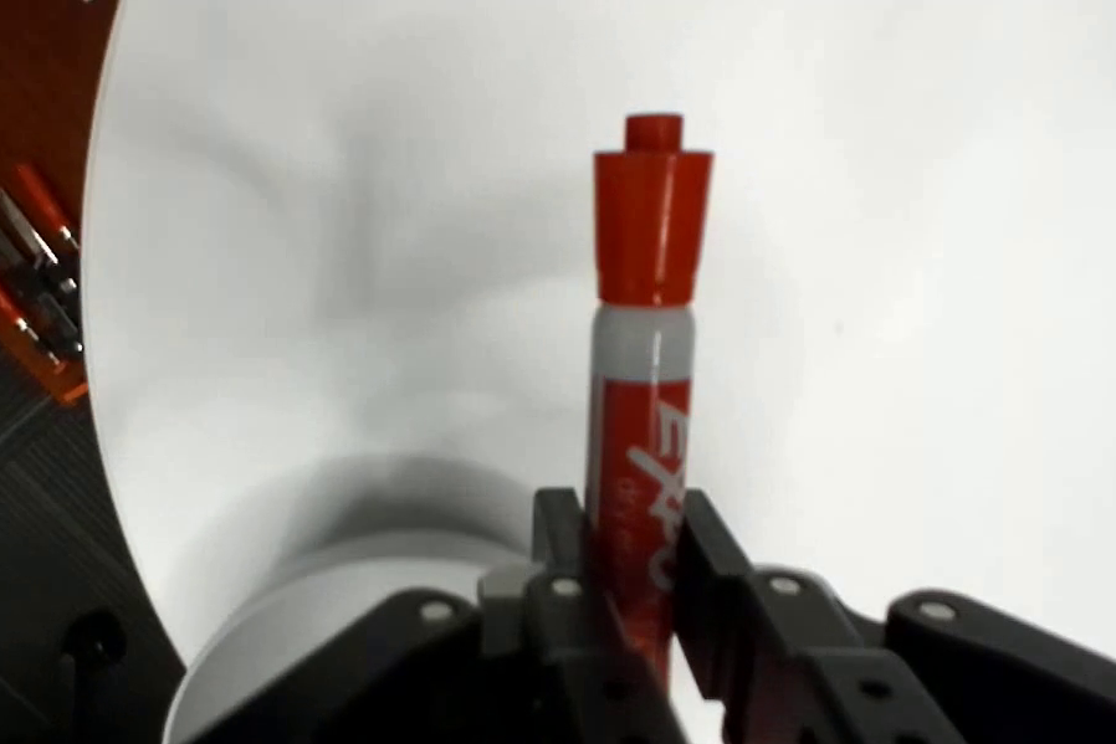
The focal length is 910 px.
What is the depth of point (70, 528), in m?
1.140
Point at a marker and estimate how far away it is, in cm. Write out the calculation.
Position in the image: (653, 178)
Edges: (591, 393), (689, 401)
Size in the image = sqrt((689 - 591)^2 + (401 - 393)^2) = 98 px
Physical size ≈ 1.5 cm
Depth = focal length * physical size / size in the image = 910 * 1.5 / 98 = 13.9 cm
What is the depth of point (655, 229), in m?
0.134
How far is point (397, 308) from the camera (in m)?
0.315
